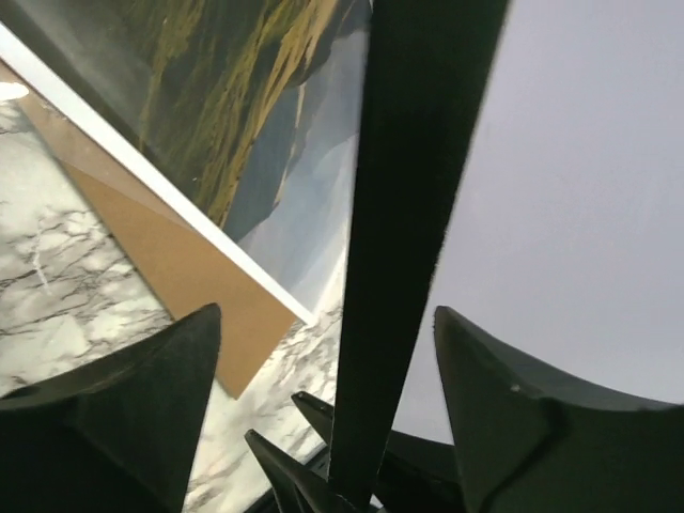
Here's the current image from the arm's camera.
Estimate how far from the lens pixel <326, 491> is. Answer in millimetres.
182 millimetres
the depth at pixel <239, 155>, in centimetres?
31.1 centimetres
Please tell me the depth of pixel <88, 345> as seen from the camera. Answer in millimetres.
248 millimetres
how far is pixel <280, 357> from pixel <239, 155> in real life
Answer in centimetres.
22.2 centimetres
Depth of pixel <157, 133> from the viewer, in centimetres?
24.7 centimetres
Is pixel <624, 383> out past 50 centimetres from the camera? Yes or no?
yes
